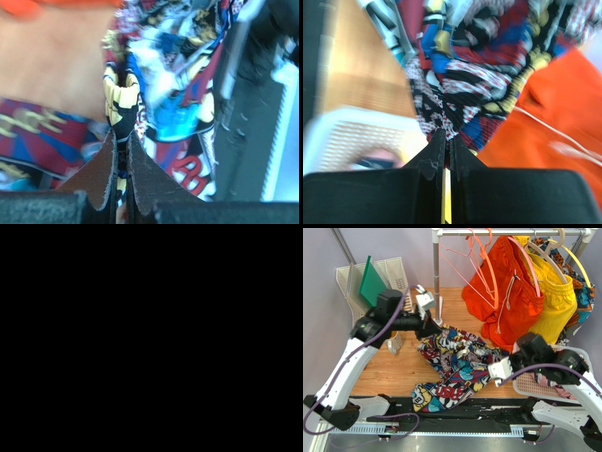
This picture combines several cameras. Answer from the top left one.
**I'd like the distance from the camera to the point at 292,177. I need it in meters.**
0.554 meters

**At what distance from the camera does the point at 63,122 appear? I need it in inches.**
18.8 inches

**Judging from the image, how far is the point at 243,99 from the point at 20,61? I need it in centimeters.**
39.4 centimeters

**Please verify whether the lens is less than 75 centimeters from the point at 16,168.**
Yes

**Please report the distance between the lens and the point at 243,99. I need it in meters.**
0.570 meters

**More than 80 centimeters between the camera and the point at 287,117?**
No

